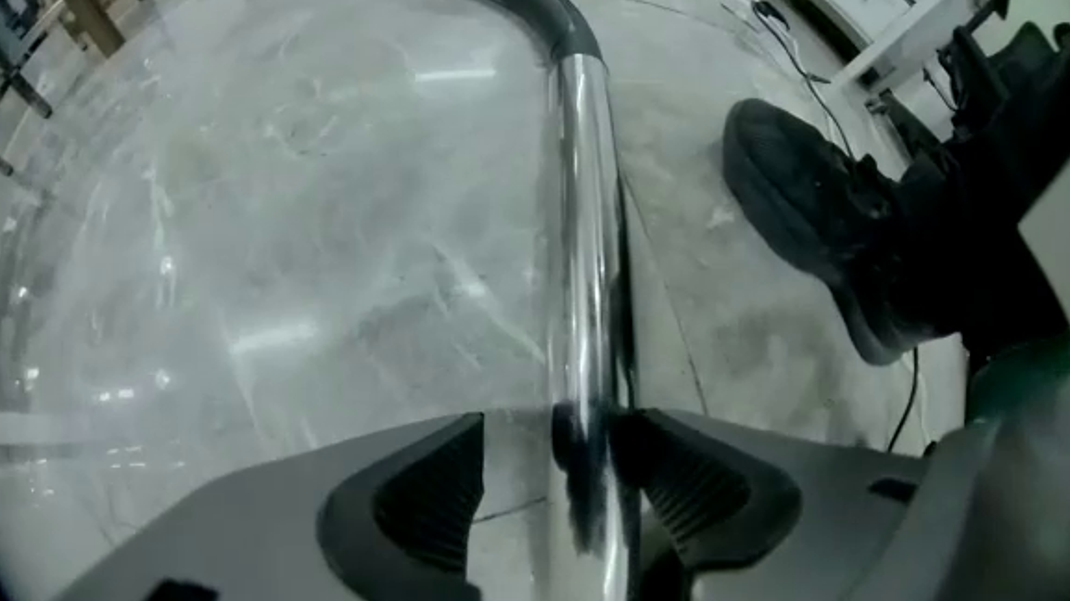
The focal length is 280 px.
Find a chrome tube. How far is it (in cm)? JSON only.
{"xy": [590, 505], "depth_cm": 9.0}
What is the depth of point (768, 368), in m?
0.14
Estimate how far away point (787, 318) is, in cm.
15.9
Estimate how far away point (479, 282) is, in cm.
12.1
